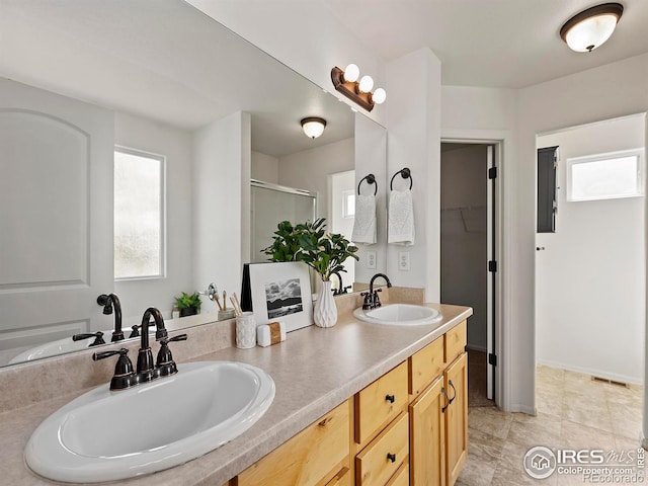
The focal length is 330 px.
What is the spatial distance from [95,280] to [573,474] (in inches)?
98.1

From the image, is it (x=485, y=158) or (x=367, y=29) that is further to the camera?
(x=485, y=158)

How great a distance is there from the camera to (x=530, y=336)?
2453 millimetres

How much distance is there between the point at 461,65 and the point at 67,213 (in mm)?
2374

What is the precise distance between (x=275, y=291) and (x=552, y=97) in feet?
8.15

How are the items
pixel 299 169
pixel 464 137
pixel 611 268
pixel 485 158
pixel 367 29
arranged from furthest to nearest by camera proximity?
pixel 485 158 > pixel 611 268 > pixel 464 137 > pixel 367 29 > pixel 299 169

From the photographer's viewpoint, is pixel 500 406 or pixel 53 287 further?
pixel 500 406

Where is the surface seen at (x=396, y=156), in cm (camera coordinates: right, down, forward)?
(48, -57, 216)

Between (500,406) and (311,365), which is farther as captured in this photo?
(500,406)

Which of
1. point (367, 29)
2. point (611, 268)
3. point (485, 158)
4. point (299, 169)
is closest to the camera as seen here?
point (299, 169)

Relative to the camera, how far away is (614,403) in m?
2.50

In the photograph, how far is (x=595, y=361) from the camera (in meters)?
2.99

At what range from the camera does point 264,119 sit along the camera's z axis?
1.41m

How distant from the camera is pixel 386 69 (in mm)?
2227

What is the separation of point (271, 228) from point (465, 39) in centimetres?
165

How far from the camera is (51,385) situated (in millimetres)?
777

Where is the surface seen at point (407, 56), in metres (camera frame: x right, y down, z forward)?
(0.54, -1.21, 2.12)

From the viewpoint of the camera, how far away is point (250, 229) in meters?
1.32

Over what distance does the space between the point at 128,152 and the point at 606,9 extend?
7.49ft

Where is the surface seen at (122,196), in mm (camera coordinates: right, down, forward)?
(-580, -132, 946)

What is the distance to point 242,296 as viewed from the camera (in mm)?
1260

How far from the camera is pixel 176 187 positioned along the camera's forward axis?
3.56 feet

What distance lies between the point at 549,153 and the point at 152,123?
2.98 meters
